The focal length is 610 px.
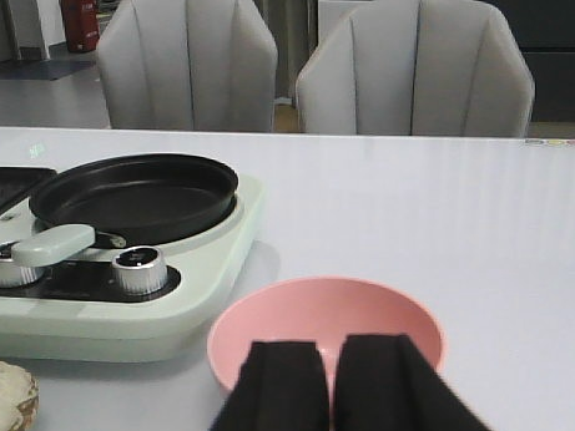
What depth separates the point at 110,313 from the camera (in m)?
0.38

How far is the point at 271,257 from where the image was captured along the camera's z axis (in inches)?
21.98

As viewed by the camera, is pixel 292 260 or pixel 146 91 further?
pixel 146 91

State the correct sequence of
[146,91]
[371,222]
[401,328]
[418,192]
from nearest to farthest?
[401,328] → [371,222] → [418,192] → [146,91]

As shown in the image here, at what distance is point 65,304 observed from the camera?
38.5 centimetres

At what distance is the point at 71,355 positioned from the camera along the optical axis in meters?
0.39

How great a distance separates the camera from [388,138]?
881 millimetres

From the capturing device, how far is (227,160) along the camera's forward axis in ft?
2.66

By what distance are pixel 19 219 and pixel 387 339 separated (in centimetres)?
45.7

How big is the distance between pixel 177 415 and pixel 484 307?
0.799 feet

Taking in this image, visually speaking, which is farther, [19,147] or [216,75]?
[216,75]

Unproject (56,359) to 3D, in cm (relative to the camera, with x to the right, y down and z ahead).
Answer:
(-14.4, 9.0, 39.5)

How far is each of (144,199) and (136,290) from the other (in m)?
0.17

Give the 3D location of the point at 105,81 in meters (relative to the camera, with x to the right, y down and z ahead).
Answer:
(-0.487, -0.360, 1.679)

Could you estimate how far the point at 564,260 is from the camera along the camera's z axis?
0.53 meters

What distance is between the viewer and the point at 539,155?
2.595ft

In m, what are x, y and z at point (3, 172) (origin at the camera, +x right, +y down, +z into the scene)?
(-0.279, -0.042, 0.622)

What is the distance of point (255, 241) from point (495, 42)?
83.7cm

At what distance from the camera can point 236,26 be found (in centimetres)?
171.7

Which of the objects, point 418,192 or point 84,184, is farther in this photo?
point 418,192

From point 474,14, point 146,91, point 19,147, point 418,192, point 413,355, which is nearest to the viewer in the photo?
point 413,355

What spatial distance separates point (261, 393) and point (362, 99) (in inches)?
49.87

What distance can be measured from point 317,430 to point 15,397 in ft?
0.99
